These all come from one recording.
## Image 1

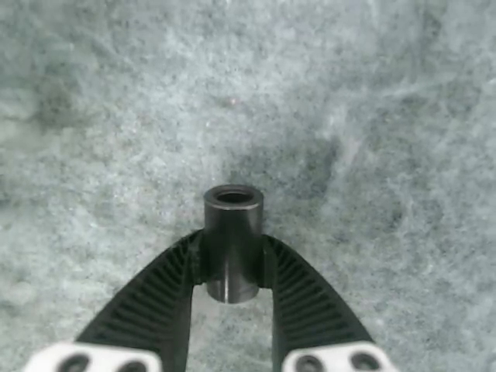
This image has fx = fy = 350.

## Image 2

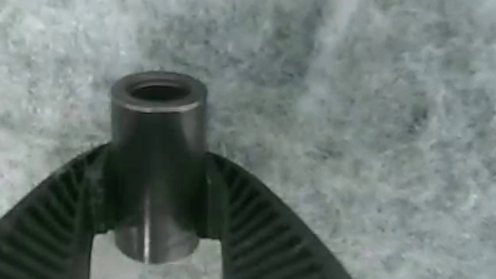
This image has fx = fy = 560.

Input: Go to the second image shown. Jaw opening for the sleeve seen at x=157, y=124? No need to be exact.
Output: 19 millimeters
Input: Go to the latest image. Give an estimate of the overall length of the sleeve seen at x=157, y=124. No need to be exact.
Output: 39 millimeters
